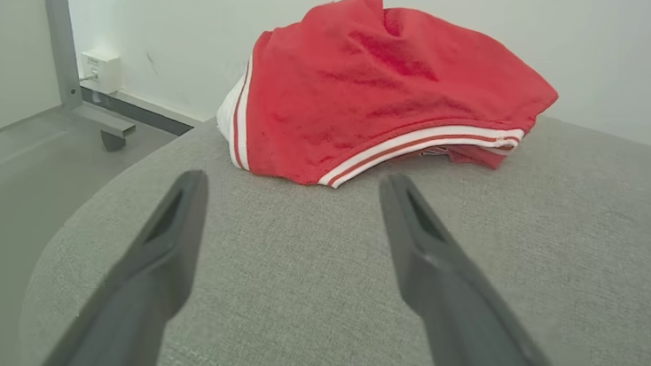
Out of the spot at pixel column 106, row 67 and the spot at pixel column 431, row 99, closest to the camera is the spot at pixel column 431, row 99.
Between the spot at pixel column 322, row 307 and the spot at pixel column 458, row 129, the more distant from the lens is the spot at pixel column 458, row 129.
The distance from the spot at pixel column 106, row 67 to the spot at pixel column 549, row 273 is 103.3 cm.
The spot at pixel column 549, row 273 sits 29.3 cm from the camera.
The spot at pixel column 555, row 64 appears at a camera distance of 69.5 cm.
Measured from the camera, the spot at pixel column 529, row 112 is 36.8 cm away.
